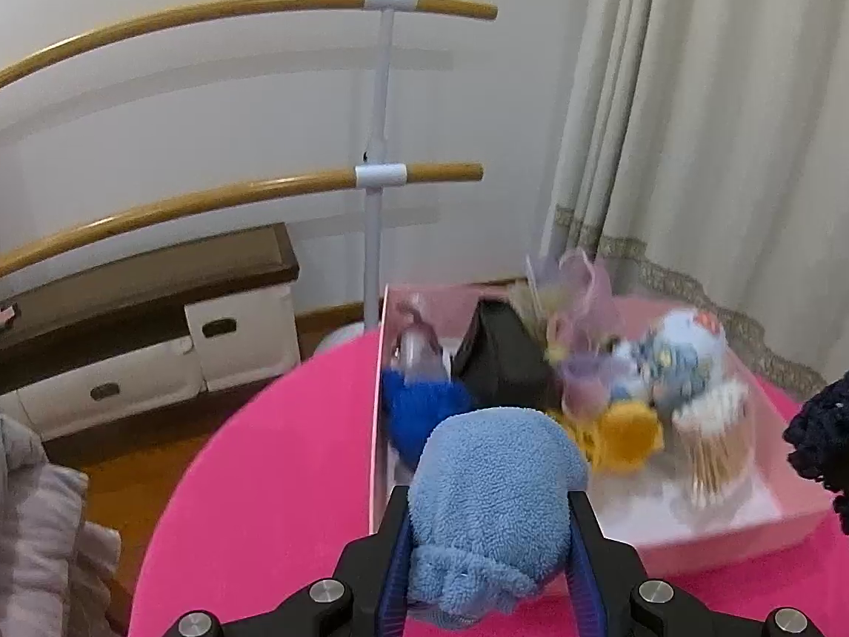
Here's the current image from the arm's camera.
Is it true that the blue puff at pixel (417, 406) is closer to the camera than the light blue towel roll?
No
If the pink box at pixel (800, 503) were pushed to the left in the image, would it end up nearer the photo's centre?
Yes
